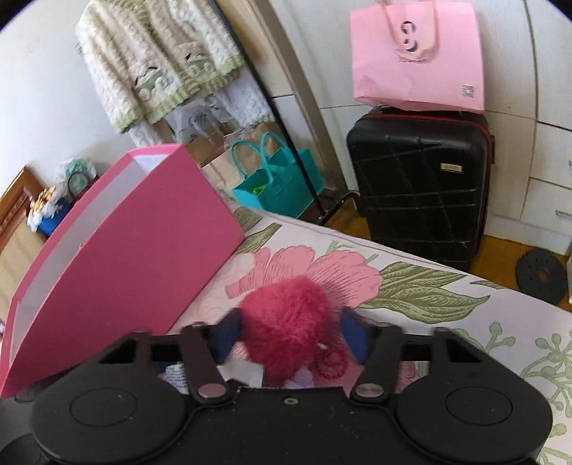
Q: Need depth of the teal bag from the camera.
A: about 900 mm
Q: Give a pixel on the red pompom, and its distance along the optical axis in mm.
A: (289, 329), 126 mm
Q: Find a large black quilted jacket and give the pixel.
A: I don't see a large black quilted jacket.
